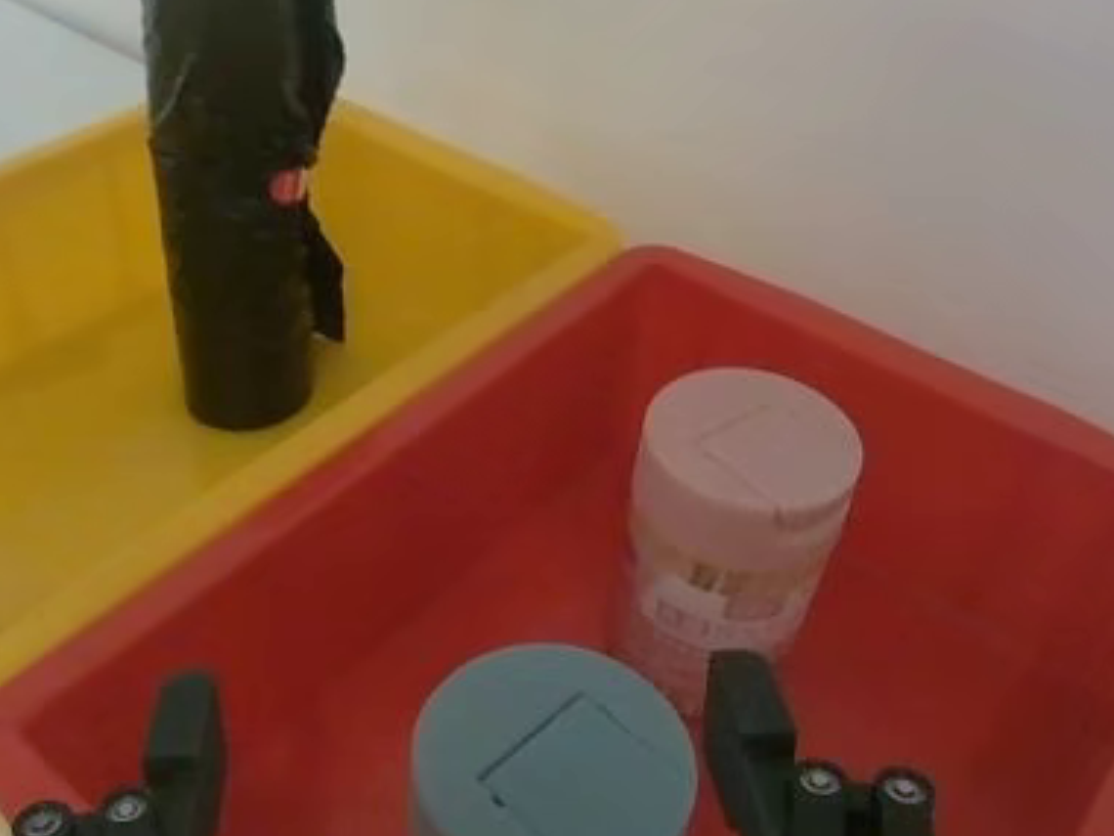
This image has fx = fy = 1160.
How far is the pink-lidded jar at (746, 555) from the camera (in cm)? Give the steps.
Physical size ~ 4.4 cm
Edge pixels: (632, 520), (820, 579)
Size in the image = sqrt((820 - 632)**2 + (579 - 520)**2) = 197 px
Distance = focal length * physical size / size in the image = 1160 * 4.4 / 197 = 25.9 cm
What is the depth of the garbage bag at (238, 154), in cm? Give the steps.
Physical size ~ 4.5 cm
Edge pixels: (151, 159), (318, 150)
Size in the image = sqrt((318 - 151)**2 + (159 - 150)**2) = 167 px
Distance = focal length * physical size / size in the image = 1160 * 4.5 / 167 = 31.3 cm
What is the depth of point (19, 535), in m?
0.335
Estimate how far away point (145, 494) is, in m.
0.348
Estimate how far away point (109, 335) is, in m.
0.402
